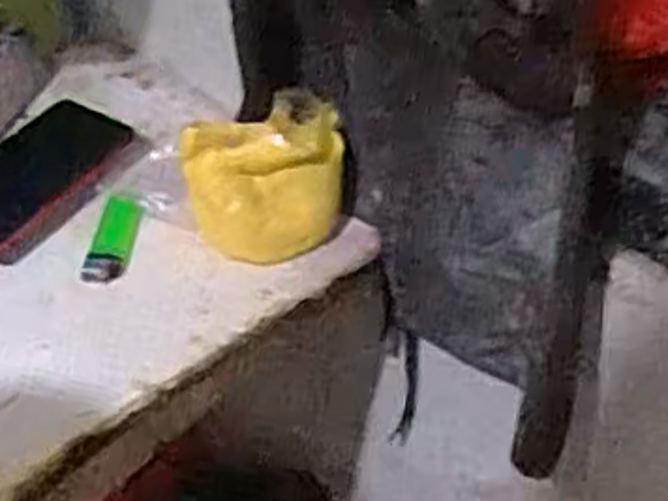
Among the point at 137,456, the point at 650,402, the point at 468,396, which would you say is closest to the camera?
the point at 137,456

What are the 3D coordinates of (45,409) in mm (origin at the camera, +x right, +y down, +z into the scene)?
(-160, 89, 594)

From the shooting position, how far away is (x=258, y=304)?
2.191ft

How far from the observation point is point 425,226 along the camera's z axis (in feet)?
2.298

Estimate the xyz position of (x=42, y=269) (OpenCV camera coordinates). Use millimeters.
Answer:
(-189, 12, 689)

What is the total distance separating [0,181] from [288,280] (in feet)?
0.763

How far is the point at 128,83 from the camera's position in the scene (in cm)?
84.6

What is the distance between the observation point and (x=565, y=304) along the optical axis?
0.669 metres

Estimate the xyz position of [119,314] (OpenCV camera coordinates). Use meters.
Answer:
(-0.134, 0.040, 0.666)

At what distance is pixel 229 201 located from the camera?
0.689 m

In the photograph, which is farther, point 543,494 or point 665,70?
point 543,494

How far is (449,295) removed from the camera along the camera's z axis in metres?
0.710

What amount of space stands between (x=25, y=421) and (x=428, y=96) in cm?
31.0

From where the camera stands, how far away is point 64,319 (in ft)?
2.175

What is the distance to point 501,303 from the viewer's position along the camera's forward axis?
69.3 cm

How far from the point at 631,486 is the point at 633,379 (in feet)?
0.313

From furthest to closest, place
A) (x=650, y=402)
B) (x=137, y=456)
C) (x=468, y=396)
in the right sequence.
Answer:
(x=468, y=396)
(x=650, y=402)
(x=137, y=456)

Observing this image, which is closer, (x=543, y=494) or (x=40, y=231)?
(x=40, y=231)

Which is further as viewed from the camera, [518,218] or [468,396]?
[468,396]

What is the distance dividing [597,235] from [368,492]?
362 millimetres

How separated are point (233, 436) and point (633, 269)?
396 mm

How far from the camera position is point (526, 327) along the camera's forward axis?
0.685m

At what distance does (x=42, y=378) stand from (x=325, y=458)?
13.67 inches
